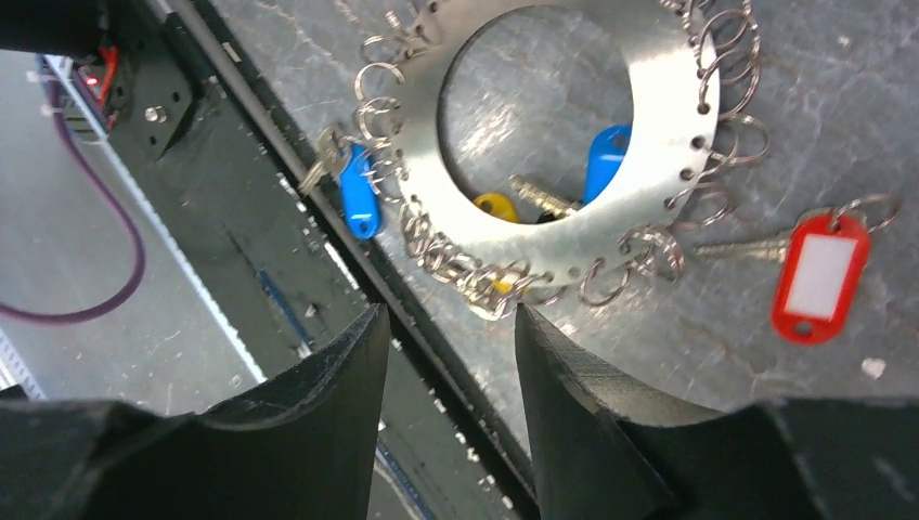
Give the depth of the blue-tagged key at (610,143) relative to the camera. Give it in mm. roughly 177 millimeters
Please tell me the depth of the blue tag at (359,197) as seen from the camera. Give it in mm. roughly 244 millimeters
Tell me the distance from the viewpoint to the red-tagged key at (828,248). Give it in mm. roughly 159 millimeters
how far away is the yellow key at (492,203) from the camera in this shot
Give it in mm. roughly 214 millimeters
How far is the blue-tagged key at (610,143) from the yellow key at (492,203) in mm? roughly 59 millimeters
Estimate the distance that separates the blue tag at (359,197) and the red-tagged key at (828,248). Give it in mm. roughly 201 millimeters
